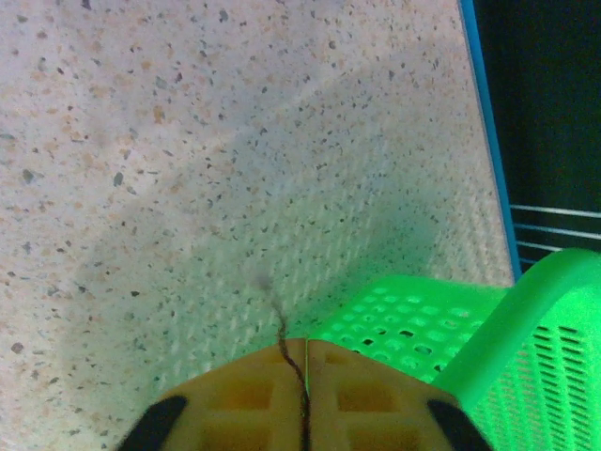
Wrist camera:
Compare the depth of the spot at column 475, row 314 and the spot at column 115, row 91; which is closer to the camera? The spot at column 115, row 91 is closer to the camera.
whats closer to the camera the spot at column 315, row 300 or the spot at column 216, row 60 The spot at column 216, row 60, I think.
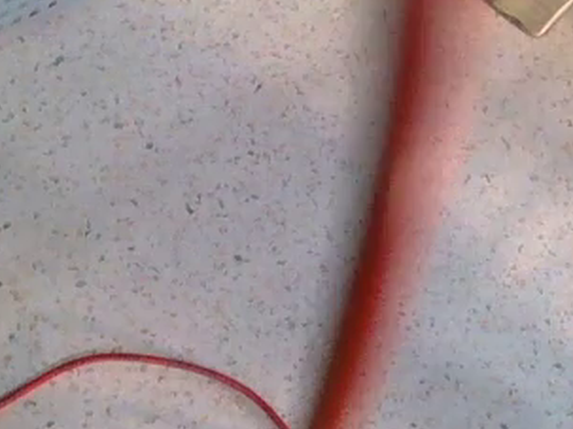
whats closer to the camera the spot at column 110, row 244 or the spot at column 214, row 31 The spot at column 110, row 244, I think.
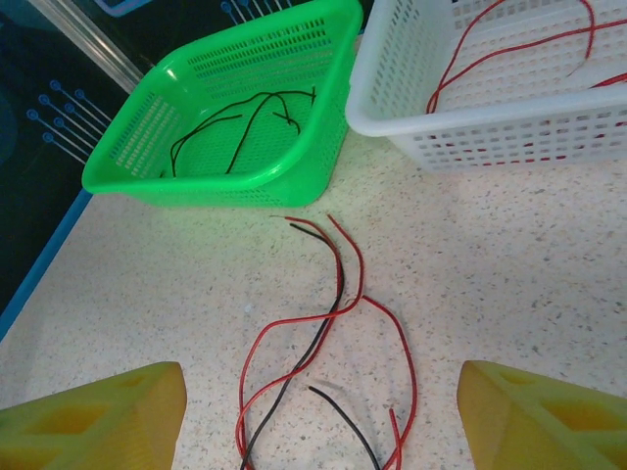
whats closer to the camera the spot at column 65, row 403 or the spot at column 258, row 347 The spot at column 65, row 403, I think.
